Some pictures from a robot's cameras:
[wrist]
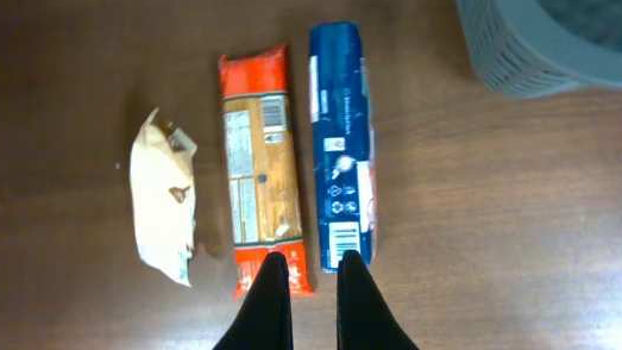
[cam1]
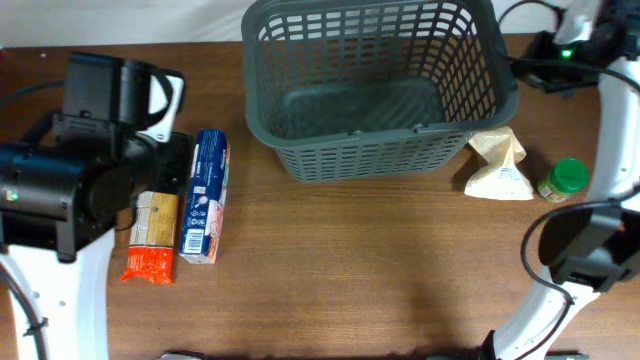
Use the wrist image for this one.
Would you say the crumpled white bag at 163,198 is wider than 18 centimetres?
no
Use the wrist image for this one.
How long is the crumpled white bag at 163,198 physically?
21 centimetres
